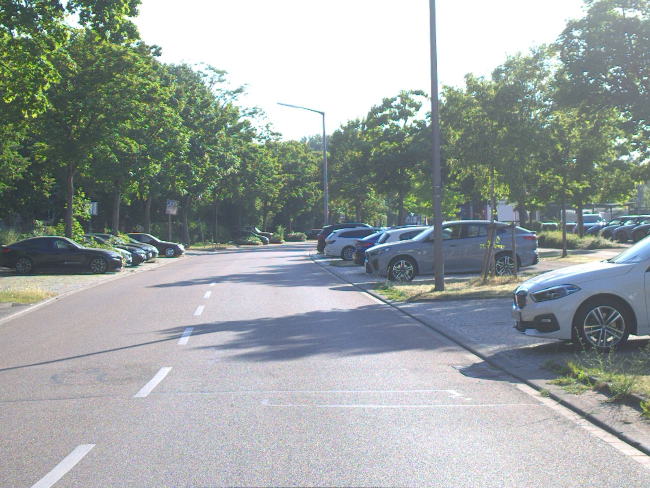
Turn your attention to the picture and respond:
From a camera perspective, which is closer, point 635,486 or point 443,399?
point 635,486

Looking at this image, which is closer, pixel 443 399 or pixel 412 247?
pixel 443 399

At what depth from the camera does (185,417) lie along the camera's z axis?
38.9 ft

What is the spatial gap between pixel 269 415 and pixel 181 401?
4.20 feet

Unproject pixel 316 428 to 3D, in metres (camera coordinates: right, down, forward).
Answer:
(-0.07, 1.44, 10.99)

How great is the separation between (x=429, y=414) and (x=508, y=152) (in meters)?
21.1

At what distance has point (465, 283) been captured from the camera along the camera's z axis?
3335cm

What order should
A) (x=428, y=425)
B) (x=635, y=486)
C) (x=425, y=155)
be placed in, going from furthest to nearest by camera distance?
1. (x=425, y=155)
2. (x=428, y=425)
3. (x=635, y=486)

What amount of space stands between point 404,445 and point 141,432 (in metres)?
2.10

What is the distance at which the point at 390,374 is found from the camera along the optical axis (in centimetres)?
1534

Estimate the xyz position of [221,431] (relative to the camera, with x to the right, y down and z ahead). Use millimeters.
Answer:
(-806, 1450, 10853)

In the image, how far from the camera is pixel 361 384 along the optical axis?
46.7 ft

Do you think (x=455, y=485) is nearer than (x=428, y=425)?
Yes

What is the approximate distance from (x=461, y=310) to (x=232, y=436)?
15.4 m

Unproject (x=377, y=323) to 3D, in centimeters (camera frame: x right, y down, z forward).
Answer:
(86, 129, 2285)

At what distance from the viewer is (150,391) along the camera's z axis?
13787 millimetres

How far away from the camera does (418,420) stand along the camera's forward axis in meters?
11.4

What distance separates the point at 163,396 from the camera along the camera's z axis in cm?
1327

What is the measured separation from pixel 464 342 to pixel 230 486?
1096 cm

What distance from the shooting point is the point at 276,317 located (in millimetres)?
24695

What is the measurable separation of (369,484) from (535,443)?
77.4 inches

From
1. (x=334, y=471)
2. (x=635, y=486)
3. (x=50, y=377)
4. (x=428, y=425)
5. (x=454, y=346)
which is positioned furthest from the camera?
(x=454, y=346)

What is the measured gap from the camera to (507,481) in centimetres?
864
